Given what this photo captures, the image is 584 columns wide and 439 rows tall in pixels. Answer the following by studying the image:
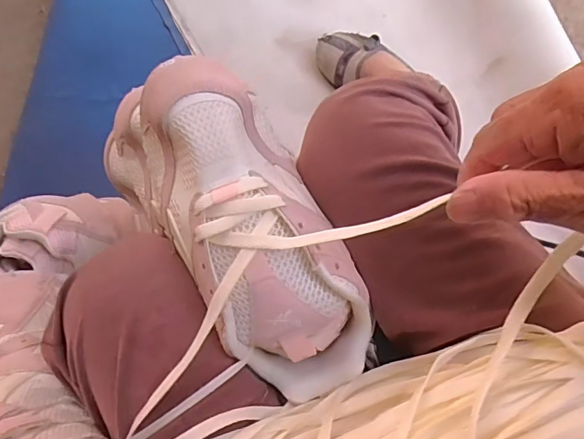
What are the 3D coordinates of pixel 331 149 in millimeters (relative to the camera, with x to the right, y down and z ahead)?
(26, -45, 304)

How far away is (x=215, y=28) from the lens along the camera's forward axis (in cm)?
76.6

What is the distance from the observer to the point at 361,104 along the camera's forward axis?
0.304m

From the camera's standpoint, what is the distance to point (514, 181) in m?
0.190

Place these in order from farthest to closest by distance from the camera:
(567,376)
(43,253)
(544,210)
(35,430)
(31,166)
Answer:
(31,166) > (43,253) > (35,430) > (567,376) > (544,210)

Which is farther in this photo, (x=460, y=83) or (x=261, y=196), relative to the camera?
(x=460, y=83)

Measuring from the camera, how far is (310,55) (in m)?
0.751

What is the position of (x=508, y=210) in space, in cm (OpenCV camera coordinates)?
(8.8, -0.4, 19.1)

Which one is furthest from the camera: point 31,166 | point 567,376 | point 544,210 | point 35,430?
point 31,166

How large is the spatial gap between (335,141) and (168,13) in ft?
1.976

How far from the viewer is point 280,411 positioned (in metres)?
0.300

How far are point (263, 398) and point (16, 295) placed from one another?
9.51 inches

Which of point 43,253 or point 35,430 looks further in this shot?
point 43,253

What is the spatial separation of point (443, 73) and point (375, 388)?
1.963ft

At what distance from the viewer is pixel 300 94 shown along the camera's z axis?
2.427ft

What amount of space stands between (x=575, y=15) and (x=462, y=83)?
0.772 feet

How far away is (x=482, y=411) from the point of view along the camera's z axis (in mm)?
254

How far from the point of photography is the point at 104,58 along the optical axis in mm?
731

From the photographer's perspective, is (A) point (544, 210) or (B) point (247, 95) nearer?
(A) point (544, 210)

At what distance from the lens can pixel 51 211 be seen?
433mm

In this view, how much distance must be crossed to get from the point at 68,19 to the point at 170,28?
0.162m

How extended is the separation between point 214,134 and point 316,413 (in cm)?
18.3

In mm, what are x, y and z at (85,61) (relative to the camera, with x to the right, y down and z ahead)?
(-321, -245, 723)
